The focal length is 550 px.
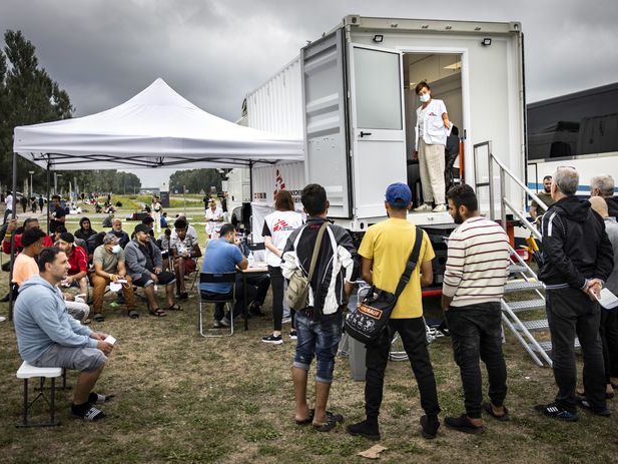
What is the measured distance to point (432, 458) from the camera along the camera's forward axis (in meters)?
3.34

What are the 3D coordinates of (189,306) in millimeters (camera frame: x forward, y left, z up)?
(8100, 1747, -1086)

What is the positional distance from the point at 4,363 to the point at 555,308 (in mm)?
5032

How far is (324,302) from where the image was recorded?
3506 mm

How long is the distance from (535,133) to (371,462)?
10.3 metres

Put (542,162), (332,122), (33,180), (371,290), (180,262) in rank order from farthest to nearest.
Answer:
1. (33,180)
2. (542,162)
3. (180,262)
4. (332,122)
5. (371,290)

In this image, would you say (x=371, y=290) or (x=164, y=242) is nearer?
(x=371, y=290)

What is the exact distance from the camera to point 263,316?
7.41 meters

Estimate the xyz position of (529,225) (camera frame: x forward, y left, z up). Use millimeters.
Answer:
(5428, -2162, 59)

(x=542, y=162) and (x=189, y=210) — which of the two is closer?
(x=542, y=162)

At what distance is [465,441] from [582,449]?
2.26ft

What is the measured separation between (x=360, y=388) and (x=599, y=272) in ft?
6.67

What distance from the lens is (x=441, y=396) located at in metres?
4.32

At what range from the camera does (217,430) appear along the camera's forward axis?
3.83m

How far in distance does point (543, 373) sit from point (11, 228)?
22.0ft

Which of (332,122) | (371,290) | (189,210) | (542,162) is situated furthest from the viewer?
(189,210)

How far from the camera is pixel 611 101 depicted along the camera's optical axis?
997 centimetres

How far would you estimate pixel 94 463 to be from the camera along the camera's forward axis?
11.1ft

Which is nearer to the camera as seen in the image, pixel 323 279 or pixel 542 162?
pixel 323 279

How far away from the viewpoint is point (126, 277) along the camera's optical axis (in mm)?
7486

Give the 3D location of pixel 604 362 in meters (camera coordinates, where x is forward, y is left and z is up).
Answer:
(4.17, -2.23, -0.98)

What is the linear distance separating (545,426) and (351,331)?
1.54m

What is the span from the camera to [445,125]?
6.45 metres
